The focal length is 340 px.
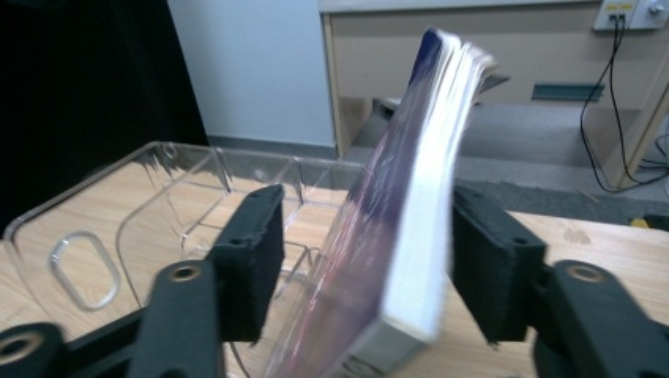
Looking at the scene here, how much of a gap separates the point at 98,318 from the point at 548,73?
4.766ft

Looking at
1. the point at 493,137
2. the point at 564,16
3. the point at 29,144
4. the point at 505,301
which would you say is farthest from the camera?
the point at 493,137

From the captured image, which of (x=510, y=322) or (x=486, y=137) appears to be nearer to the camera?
(x=510, y=322)

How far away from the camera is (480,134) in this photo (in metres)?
1.87

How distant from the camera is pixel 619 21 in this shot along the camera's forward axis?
1.07 metres

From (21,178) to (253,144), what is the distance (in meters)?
0.96

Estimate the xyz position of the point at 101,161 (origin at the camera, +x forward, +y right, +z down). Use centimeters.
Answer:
(160.6, -109.4, -12.9)

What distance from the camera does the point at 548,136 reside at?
5.830ft

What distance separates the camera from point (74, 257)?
29.0cm

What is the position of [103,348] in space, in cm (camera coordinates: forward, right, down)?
(6.4, -4.3, 3.0)

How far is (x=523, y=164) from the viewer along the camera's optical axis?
1.59m

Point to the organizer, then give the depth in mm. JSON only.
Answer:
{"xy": [166, 213], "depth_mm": 291}

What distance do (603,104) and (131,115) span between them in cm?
194.5

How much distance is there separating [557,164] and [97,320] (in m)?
1.78

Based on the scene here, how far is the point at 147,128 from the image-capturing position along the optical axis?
1.58m

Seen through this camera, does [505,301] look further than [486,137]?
No

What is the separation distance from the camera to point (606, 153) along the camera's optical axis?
1.42 metres

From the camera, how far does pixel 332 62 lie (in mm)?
1453

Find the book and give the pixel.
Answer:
(411, 229)
